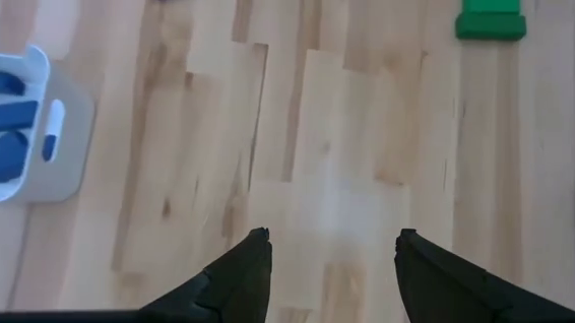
[request] Based on the hand-eye camera, up or down to aim at the green block located at (478,25)? Return JSON.
[reply] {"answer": "up"}
[request] Distance the end effector must still advance to draw level with the green block located at (478,25), in cm? Return JSON.
[reply] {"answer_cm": 31.3}
[request] How far does the hand have to reach forward to get level with the white bin located at (48,183), in cm? Return JSON.
[reply] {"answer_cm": 18.2}
[request] How far away is the dark blue block located at (4,117) from the hand's fingertips, in cm? Return JSON.
[reply] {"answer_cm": 39.5}
[request] to reach the green block located at (478,25) do the jaws go right? Return JSON.
[reply] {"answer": true}
